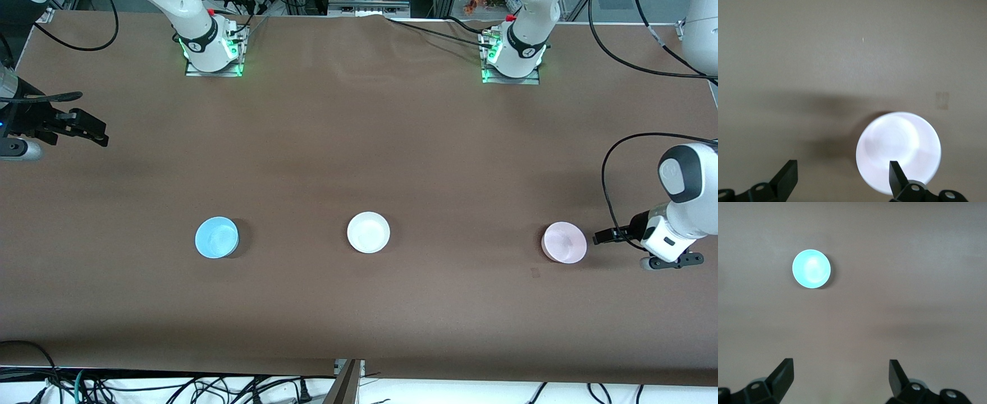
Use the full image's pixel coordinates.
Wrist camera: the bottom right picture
Is the blue bowl at pixel (x=811, y=269) located at the right of the gripper, in this picture?
no
vertical gripper-frame offset to the blue bowl at pixel (x=811, y=269)? No need to be exact.
130 millimetres up
